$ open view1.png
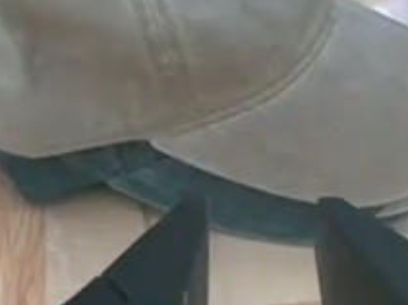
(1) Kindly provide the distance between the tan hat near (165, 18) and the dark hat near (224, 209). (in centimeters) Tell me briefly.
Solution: roughly 9.6 centimetres
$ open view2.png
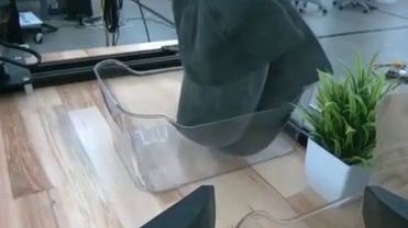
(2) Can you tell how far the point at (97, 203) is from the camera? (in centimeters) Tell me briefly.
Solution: The camera is 40.6 centimetres from the point at (97, 203).
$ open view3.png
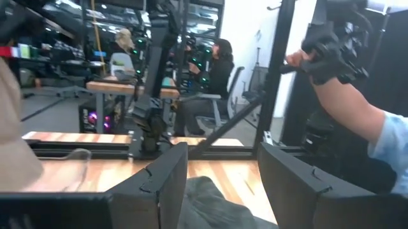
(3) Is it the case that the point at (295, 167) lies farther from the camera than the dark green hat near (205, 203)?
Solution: no
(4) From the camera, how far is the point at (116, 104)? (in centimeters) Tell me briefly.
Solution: Somewhere near 283.0 centimetres.
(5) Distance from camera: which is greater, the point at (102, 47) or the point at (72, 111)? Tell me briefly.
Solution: The point at (102, 47), it's more distant.
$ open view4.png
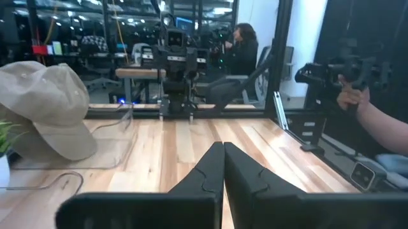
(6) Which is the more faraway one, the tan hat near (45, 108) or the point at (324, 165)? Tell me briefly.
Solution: My answer is the point at (324, 165).
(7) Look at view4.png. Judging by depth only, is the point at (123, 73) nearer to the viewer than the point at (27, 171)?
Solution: no
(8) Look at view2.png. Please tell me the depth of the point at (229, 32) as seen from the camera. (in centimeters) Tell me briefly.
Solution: It's 37.1 centimetres away.
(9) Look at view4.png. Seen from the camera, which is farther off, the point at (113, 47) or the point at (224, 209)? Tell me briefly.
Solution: I'd go with the point at (113, 47).
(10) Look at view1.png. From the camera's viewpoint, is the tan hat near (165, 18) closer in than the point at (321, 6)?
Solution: yes
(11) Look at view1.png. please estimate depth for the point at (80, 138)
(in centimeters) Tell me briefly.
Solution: 25.1 centimetres from the camera.
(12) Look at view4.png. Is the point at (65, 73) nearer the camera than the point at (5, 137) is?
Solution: no
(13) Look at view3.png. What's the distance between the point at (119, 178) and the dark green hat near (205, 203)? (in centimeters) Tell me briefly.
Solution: Roughly 27.0 centimetres.
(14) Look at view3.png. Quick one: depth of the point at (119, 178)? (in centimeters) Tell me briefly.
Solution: The point at (119, 178) sits about 51.9 centimetres away.
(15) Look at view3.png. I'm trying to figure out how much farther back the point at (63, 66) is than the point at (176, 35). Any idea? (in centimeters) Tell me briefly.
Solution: Something like 371.8 centimetres.
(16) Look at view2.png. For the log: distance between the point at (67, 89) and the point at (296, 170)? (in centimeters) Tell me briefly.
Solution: Roughly 42.7 centimetres in a straight line.
